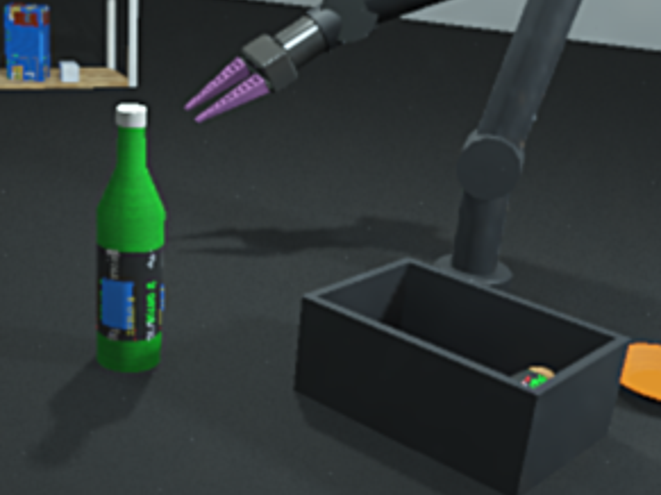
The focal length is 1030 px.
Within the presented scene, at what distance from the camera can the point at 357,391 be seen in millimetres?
1125

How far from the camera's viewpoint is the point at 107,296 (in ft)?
3.821

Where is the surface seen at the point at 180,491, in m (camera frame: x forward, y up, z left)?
(0.973, -0.235, 0.145)

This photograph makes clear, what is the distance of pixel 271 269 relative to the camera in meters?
1.546

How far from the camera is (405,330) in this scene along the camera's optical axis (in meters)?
1.310

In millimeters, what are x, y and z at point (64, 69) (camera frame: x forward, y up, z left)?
(2556, 434, 651)

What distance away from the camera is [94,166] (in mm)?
1954

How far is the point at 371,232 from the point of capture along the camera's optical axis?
1745 millimetres

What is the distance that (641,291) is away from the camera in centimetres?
160.2

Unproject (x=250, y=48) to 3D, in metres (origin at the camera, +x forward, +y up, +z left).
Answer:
(1.576, 0.295, 0.120)

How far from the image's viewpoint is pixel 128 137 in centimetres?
112.1

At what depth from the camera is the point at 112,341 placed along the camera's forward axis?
118.1 centimetres
